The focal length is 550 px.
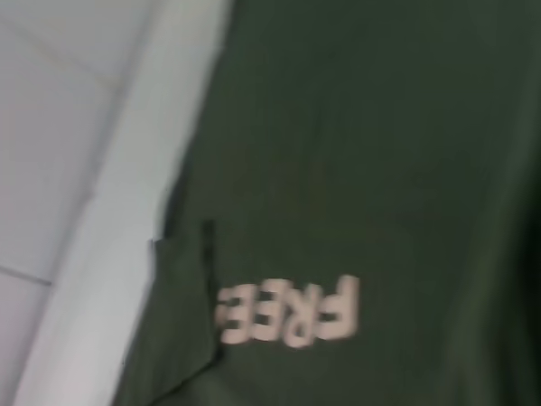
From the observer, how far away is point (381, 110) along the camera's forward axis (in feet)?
1.514

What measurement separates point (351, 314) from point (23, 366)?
2.341 ft

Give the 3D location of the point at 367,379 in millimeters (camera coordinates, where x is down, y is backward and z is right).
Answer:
(117, -363, 64)

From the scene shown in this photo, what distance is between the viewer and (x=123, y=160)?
0.915m

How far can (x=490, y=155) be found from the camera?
0.358 m

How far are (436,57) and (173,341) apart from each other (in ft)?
1.206

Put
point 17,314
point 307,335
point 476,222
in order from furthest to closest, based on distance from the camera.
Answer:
point 17,314
point 307,335
point 476,222

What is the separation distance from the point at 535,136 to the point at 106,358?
21.63 inches

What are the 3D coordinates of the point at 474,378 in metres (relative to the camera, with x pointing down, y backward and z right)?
(0.093, -0.290, 0.108)

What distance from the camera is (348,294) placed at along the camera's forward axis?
40.5 centimetres

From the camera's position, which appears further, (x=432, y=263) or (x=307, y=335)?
(x=307, y=335)

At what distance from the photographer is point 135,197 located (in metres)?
0.807

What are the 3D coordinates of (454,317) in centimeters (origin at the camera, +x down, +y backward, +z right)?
(6.9, -32.9, 11.1)

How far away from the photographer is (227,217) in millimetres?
582

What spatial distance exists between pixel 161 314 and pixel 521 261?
1.336 feet

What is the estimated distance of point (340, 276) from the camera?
418mm

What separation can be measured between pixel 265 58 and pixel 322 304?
35.8 centimetres

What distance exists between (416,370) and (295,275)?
146mm

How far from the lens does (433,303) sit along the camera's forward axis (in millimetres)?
346

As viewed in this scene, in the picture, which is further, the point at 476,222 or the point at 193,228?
the point at 193,228

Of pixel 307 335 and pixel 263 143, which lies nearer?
pixel 307 335

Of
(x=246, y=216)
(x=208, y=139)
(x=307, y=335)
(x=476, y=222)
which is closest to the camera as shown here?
(x=476, y=222)

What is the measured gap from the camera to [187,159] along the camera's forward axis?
71.4cm
